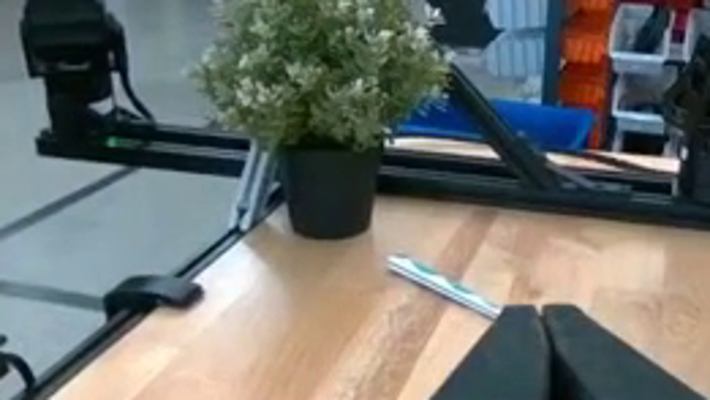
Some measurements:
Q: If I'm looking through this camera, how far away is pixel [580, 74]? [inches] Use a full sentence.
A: Pixel [580, 74] sits 105.4 inches from the camera.
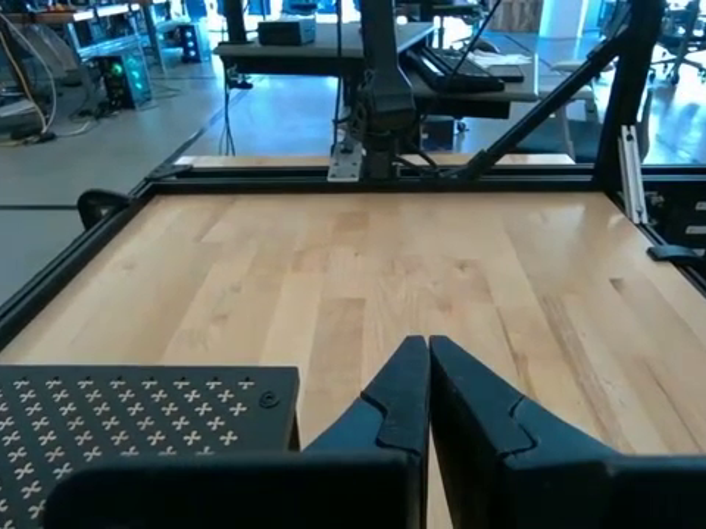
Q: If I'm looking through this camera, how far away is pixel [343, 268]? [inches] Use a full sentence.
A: Pixel [343, 268] sits 22.8 inches from the camera.
